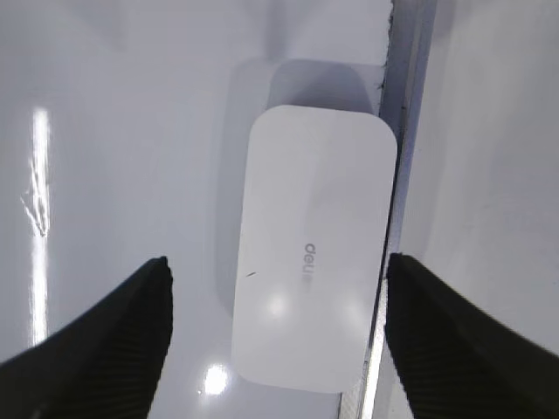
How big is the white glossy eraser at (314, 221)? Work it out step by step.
Actual size ≈ 13.5 cm
Opposite edges: (295, 388), (327, 109)
Apparent size = √((327 − 295)² + (388 − 109)²) = 281 px
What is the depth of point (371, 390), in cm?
24.2
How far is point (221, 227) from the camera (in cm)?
22.6
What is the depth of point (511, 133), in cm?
20.4
